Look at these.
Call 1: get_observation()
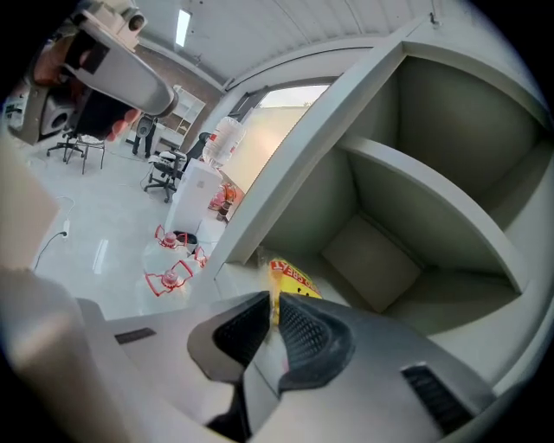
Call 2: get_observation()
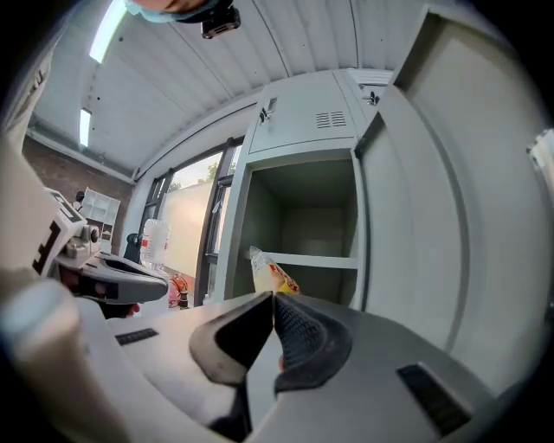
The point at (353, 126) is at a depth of 22cm.
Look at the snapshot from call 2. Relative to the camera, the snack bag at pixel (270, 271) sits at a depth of 13cm.
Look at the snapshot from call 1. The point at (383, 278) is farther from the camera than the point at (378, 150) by 22cm.
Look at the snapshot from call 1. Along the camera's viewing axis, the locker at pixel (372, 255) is 36cm out.
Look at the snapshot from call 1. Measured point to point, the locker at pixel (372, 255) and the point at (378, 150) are 37cm apart.
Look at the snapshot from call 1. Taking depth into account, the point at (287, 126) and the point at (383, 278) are 154cm apart.
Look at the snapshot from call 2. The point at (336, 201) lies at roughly 52cm from the camera.
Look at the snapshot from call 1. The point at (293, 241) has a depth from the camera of 27cm.
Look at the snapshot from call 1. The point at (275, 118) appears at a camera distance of 141cm.
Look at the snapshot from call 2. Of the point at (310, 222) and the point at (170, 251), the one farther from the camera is the point at (170, 251).
